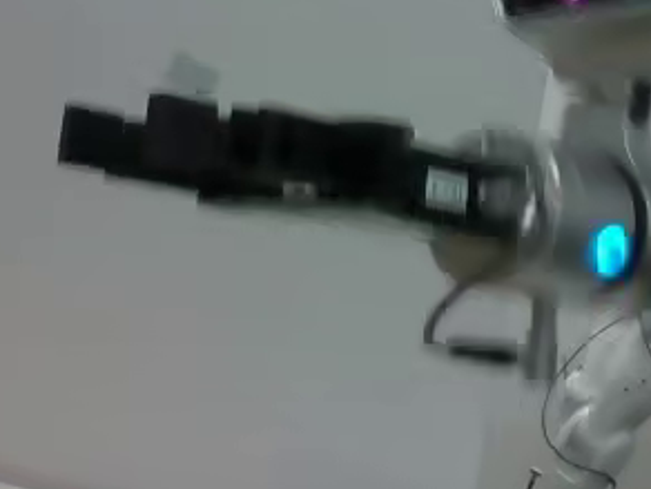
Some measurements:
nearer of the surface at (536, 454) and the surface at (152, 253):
the surface at (152, 253)
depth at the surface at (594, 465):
190.8 centimetres
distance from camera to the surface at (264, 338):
81.0 centimetres
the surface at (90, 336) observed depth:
82.0 centimetres
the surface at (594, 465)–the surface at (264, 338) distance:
118.9 centimetres
